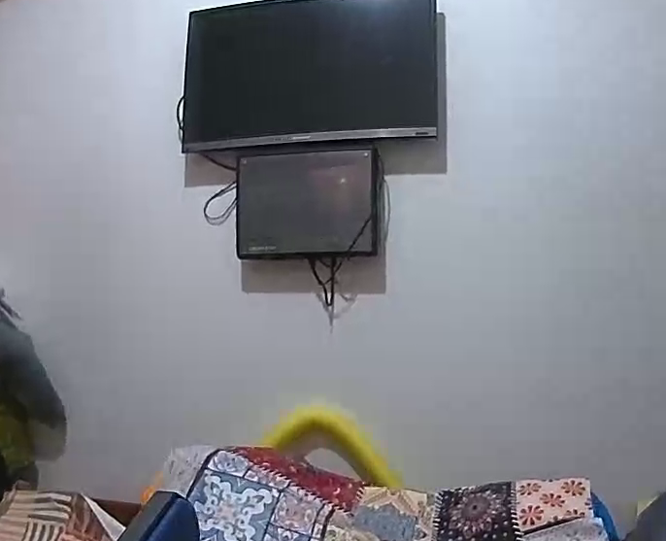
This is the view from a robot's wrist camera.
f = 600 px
Query: Camera distance of the surface at column 349, row 392 in metres? Digits only.
Result: 1.69
Query: Compare the surface at column 52, row 189 with the surface at column 425, row 51: which one is closer to the camera?
Result: surface at column 425, row 51
Query: If you measured from the camera, would the surface at column 102, row 144 or the surface at column 554, row 383 be closer?
Result: surface at column 554, row 383
Query: How far away from the viewer does the surface at column 484, row 212 sit in metres? Digits only.
Result: 1.60
Query: I'd like the distance from the camera to the surface at column 401, row 483. Report lengths in metres. Digits only.
Result: 1.66
